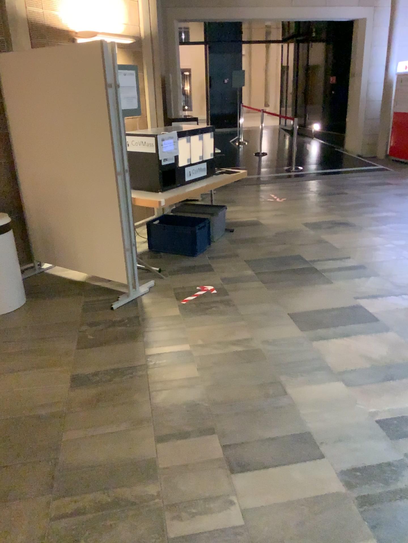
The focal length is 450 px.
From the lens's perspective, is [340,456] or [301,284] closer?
[340,456]

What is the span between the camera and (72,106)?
3.40 metres

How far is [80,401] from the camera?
8.19 feet

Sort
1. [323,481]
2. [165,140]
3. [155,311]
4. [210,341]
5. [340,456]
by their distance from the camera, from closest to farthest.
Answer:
[323,481] → [340,456] → [210,341] → [155,311] → [165,140]

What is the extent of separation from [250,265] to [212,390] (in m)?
2.01

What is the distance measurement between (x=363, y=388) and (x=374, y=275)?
68.2 inches

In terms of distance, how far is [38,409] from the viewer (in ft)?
8.00

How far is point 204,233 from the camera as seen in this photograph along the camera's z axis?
4.85 meters

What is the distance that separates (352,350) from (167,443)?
4.52 ft

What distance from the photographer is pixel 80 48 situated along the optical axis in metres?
3.17

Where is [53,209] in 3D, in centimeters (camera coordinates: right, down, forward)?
(-131, -49, 394)

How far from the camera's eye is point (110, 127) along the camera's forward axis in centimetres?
324

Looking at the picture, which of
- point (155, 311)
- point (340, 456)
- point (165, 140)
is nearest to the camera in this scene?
point (340, 456)

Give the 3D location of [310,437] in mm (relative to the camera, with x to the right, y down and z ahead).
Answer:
(515, 826, 2164)

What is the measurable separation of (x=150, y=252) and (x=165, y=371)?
225 centimetres

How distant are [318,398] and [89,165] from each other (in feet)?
7.82

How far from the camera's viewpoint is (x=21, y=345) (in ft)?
10.2

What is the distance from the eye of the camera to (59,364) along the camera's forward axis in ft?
9.36

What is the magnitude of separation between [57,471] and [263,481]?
0.92 m

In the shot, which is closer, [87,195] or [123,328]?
[123,328]

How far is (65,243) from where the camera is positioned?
3996 millimetres

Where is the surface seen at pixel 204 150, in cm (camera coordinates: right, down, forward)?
(1, -123, 481)

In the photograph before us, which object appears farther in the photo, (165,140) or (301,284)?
(165,140)
